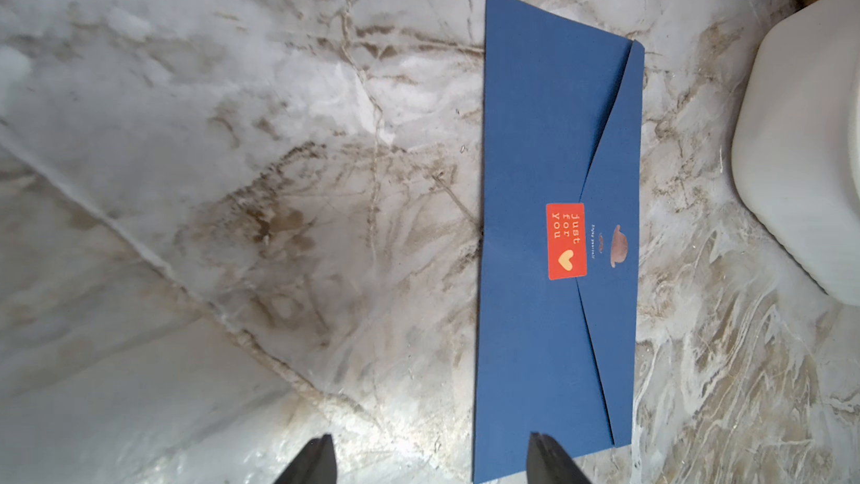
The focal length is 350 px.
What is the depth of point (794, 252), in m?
0.266
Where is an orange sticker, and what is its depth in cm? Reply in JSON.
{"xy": [565, 215], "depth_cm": 18.6}
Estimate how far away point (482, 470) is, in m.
0.165
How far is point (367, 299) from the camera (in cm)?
14.4
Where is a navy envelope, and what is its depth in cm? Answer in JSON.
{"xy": [561, 72], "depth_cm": 18.5}
